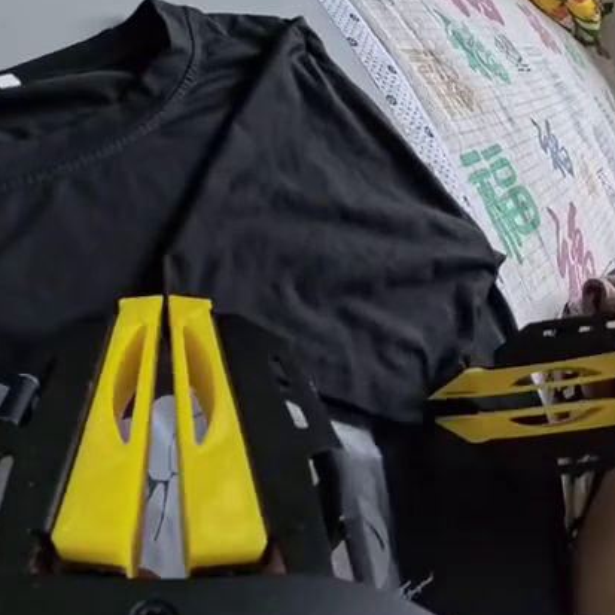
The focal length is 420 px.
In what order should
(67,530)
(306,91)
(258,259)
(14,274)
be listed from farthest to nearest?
(306,91), (258,259), (14,274), (67,530)

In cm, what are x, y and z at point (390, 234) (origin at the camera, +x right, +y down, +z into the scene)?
(5.7, -4.7, 28.1)

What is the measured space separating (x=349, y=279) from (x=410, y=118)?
0.642 feet

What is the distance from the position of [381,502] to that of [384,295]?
0.407ft

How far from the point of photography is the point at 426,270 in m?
0.285

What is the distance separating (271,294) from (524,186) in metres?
0.369

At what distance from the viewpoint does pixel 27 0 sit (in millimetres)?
201

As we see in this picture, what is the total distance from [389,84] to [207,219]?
0.814 feet

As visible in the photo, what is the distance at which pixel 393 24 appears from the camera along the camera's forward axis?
41.1cm

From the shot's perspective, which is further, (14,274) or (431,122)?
(431,122)

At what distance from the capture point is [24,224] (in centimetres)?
17.2

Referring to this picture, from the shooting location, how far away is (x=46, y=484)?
5.9 centimetres

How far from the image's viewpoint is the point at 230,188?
23.1cm

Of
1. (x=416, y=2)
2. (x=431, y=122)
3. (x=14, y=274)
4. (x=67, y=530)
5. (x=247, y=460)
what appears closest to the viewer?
(x=67, y=530)

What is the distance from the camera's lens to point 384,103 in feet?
1.133

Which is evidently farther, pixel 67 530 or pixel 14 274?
pixel 14 274

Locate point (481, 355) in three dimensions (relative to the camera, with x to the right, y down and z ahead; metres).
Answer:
(0.131, 0.035, 0.306)

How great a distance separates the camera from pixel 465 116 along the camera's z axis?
422mm

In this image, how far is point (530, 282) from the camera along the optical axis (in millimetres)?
405

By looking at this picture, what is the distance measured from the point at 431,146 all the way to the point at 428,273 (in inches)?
5.65

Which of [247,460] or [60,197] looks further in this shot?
[60,197]

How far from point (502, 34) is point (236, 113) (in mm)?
608

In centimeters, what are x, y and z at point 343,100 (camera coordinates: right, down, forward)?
(3.4, -15.2, 29.6)
